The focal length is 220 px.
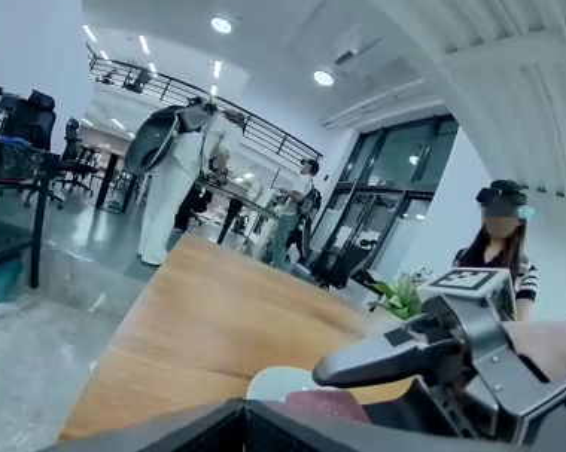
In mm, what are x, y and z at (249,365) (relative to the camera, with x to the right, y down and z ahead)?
(-34, 155, 216)

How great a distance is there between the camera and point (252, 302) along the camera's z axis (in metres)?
0.428

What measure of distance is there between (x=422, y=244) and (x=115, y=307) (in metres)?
3.956

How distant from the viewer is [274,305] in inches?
18.80

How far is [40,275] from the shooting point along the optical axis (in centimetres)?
99.6

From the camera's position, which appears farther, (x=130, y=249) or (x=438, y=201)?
(x=438, y=201)

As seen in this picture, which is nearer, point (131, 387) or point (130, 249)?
point (131, 387)

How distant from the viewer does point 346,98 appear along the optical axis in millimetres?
6213

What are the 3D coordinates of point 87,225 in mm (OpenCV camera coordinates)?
(-1952, -125, 1802)

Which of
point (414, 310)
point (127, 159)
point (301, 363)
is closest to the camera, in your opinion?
point (301, 363)

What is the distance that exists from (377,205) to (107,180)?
5053mm

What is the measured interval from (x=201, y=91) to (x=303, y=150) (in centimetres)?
325.2

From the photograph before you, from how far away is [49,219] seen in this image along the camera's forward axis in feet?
4.865

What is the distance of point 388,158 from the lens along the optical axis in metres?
5.374

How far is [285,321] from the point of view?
40.8 cm

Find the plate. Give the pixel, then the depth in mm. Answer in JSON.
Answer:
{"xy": [273, 384], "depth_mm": 188}

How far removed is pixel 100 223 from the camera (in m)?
2.051

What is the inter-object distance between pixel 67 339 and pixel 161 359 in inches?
51.87
